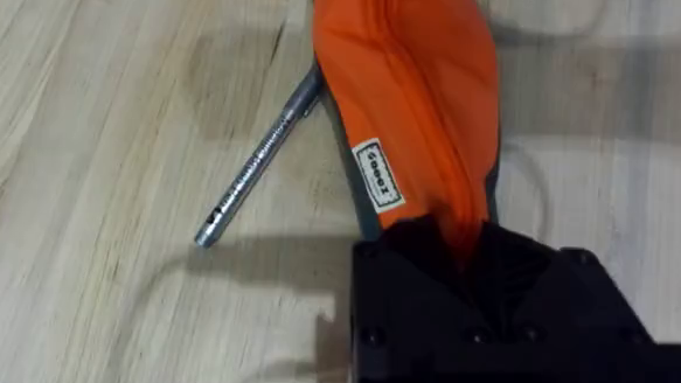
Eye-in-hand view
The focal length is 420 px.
Query: Depth check: is the fabric @ <416, 96> in front of the spot at <271, 279> from the camera's point of view? Reply YES or NO.
Result: YES.
Query: please estimate depth for the spot at <586, 232>
Result: About 25.8 cm from the camera.
Query: between the spot at <457, 16> and the spot at <136, 214> which is further from camera
Result: Probably the spot at <136, 214>.
Query: What depth would a depth sensor at the camera report for the spot at <605, 361>?
Result: Looks like 9.3 cm.
Query: Please estimate how far the spot at <457, 16> lies from the fabric @ <416, 96>.
Result: The distance is about 4.8 cm.
Query: How far does the camera sit from the spot at <147, 342>?
Result: It's about 24.1 cm away.
Query: What's the depth to the spot at <36, 306>?
Result: Around 24.5 cm.
